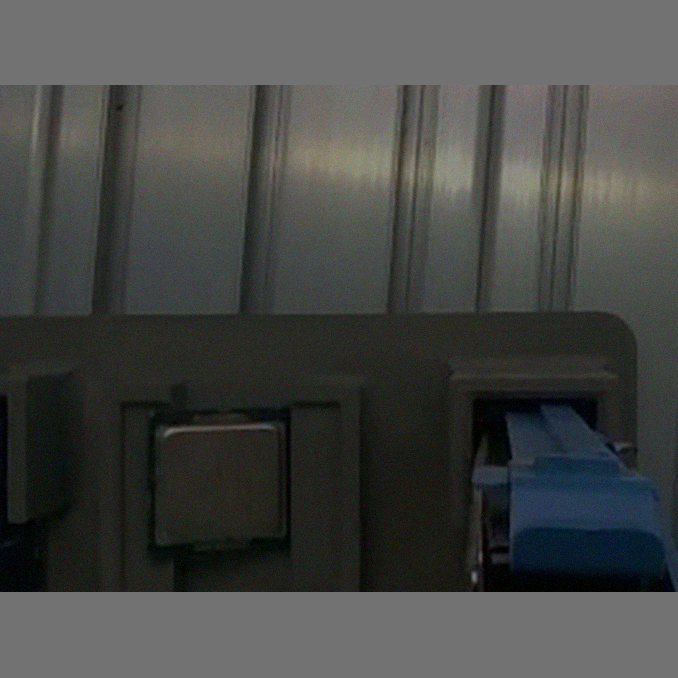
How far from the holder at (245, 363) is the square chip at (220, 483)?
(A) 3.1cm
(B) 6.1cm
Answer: A
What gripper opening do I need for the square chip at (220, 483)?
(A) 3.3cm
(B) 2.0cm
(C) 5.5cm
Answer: A
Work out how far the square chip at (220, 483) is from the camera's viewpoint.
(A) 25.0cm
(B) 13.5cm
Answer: A
